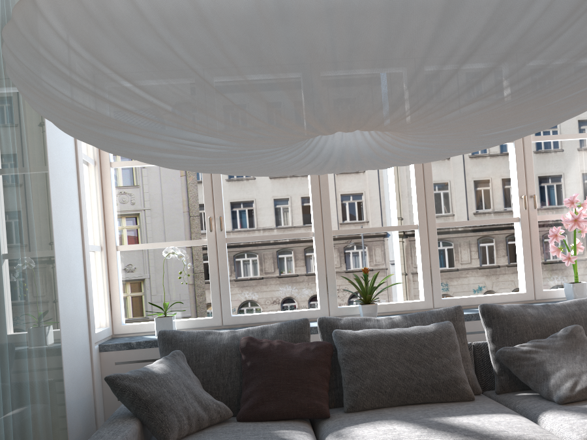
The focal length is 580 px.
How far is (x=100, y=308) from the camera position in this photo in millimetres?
17737

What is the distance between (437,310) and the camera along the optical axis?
3197mm

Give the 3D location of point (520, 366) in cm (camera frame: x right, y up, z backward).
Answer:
(116, -74, -289)

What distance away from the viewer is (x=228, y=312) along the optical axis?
144 inches

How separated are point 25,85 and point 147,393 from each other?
174 cm

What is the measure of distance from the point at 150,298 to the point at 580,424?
59.9 meters

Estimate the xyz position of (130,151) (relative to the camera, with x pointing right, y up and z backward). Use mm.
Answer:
(-381, 159, -1367)

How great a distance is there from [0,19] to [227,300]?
1.99 metres

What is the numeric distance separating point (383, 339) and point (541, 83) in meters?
2.09

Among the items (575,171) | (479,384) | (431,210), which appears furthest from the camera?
(575,171)

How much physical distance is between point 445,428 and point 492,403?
0.50 m

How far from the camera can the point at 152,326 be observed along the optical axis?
3.60 m

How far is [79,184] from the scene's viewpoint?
3161 millimetres

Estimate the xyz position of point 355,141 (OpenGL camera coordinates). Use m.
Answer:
(0.16, 0.20, -1.50)

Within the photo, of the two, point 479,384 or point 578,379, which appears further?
point 479,384

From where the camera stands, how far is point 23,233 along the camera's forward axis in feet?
7.65

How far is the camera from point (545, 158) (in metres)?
49.5

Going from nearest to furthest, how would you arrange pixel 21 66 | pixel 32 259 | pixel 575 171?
pixel 21 66, pixel 32 259, pixel 575 171

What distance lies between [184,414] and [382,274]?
54.6m

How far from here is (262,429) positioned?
2572 millimetres

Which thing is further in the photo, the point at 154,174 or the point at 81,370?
the point at 154,174

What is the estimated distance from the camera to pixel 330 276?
3711mm

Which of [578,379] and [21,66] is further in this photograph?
[578,379]
